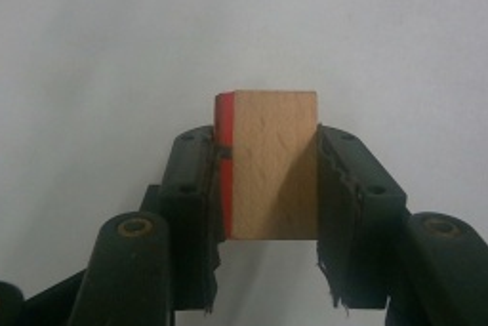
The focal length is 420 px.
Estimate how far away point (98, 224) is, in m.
0.140
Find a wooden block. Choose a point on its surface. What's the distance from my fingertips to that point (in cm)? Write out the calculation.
Where the fingertips would meet: at (260, 176), depth ≈ 11.4 cm
Wooden block: at (273, 153), depth ≈ 8.5 cm
Ahead = object depth − fingertip depth = 8.5 − 11.4 = -2.9 cm
Right of the fingertips ≈ 0.0 cm
Down from the fingertips ≈ -0.7 cm
Straight-line distance = √(ahead² + right² + down²) = √((-2.9)² + 0.0² + (-0.7)²) = 3.0 cm
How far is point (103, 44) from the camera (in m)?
0.154
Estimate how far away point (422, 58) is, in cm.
15.0
